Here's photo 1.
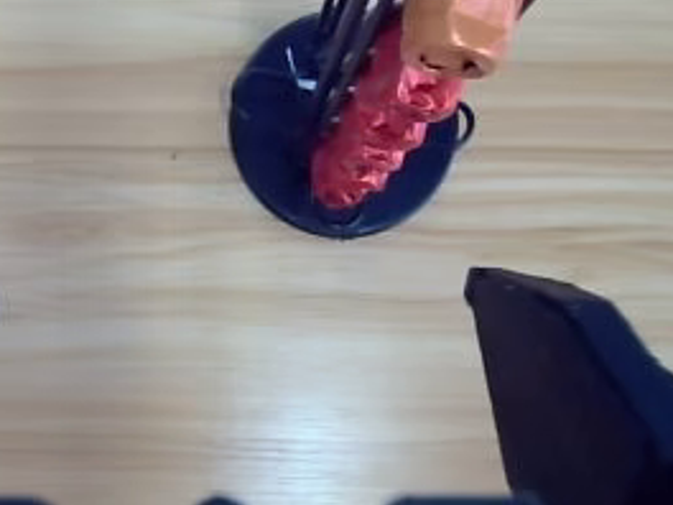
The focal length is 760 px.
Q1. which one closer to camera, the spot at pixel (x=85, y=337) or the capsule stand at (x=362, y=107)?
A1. capsule stand at (x=362, y=107)

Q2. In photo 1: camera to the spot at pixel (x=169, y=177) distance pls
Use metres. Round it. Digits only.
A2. 0.37

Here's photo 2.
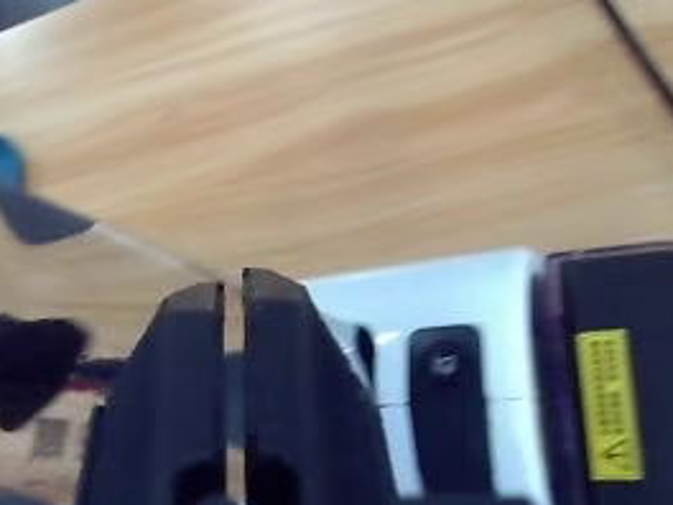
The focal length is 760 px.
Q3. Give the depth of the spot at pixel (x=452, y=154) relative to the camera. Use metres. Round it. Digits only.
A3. 0.46

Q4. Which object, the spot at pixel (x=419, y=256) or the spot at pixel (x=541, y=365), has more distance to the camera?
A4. spot at pixel (x=419, y=256)

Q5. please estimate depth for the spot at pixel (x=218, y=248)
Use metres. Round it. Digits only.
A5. 0.50

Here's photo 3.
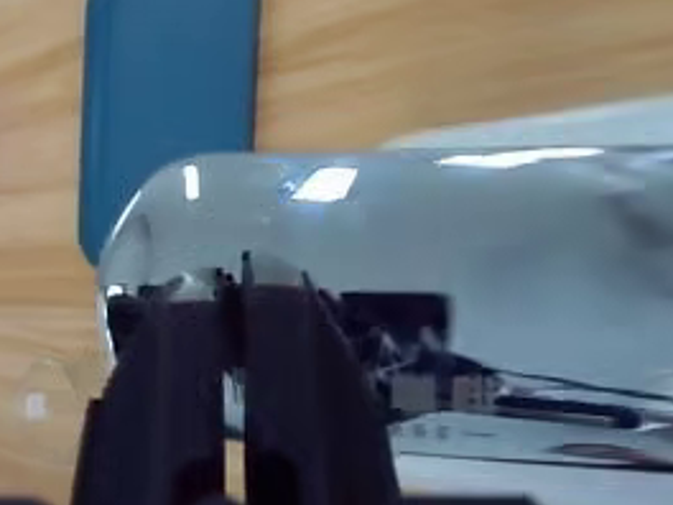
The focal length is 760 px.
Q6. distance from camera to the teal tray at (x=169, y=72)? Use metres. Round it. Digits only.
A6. 0.54

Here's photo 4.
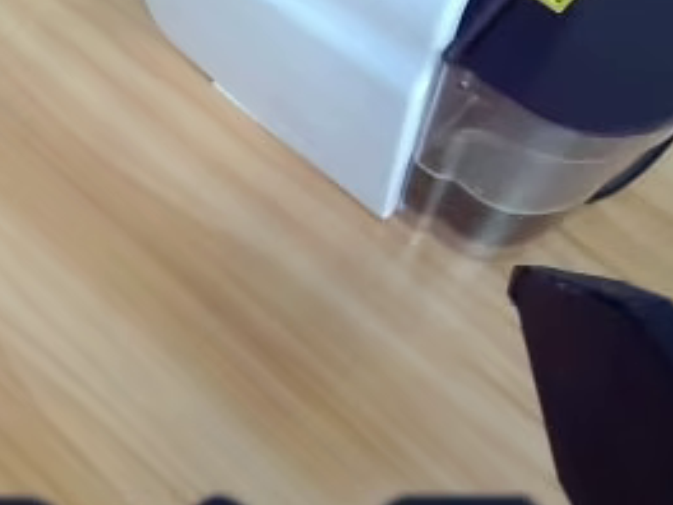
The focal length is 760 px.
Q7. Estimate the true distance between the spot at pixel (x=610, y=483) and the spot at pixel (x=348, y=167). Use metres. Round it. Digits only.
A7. 0.29

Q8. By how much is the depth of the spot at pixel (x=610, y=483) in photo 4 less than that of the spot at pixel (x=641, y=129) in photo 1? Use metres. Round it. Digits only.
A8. 0.31

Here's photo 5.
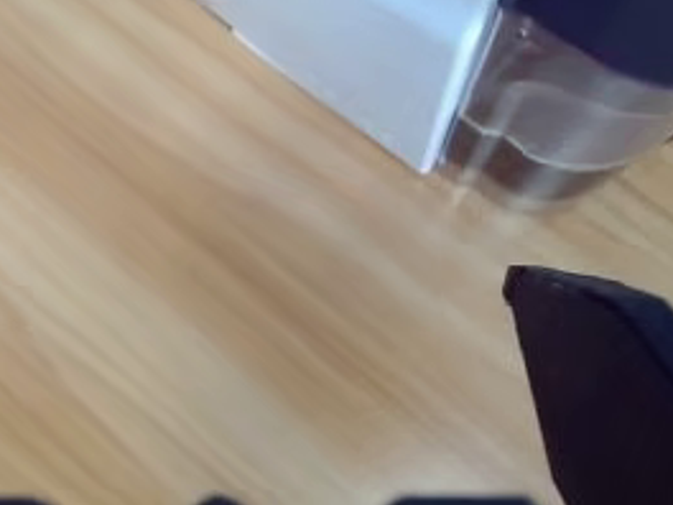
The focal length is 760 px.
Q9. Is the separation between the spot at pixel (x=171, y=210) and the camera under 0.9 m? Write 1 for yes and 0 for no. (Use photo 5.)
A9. 1

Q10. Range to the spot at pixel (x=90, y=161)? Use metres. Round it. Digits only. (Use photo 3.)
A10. 0.58

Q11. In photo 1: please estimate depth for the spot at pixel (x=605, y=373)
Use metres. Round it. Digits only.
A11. 0.09

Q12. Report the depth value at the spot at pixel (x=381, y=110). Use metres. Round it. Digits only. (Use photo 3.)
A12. 0.44

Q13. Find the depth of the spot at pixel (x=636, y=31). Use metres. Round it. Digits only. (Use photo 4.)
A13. 0.25

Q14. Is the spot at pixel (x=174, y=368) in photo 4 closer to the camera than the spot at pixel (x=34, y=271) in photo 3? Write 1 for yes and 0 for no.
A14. 1

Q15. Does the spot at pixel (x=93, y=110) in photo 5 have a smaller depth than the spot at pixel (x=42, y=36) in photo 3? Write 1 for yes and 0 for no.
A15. 1

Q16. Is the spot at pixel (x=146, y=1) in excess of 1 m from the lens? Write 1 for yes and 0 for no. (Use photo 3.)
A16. 0

